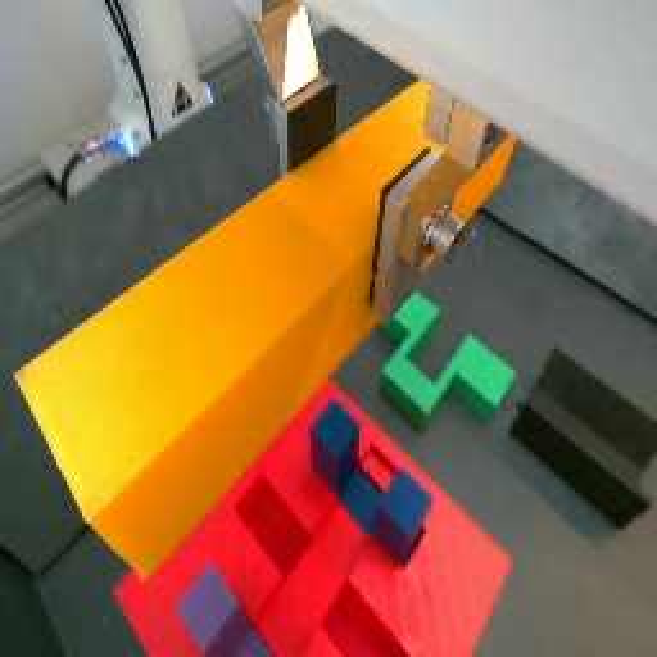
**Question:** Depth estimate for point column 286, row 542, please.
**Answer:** Its depth is about 37.9 cm.

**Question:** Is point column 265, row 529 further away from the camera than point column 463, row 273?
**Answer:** No

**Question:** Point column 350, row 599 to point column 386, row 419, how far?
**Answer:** 15.5 cm

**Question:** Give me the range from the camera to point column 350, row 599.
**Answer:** 34.2 cm, roughly.

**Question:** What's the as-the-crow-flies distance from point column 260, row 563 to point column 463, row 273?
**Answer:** They're about 39.3 cm apart.

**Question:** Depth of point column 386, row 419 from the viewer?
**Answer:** 45.2 cm from the camera.

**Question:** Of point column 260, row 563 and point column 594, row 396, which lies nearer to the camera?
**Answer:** Point column 260, row 563 is closest.

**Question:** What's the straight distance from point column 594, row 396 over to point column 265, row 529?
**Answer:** About 36.3 cm, straight-line.

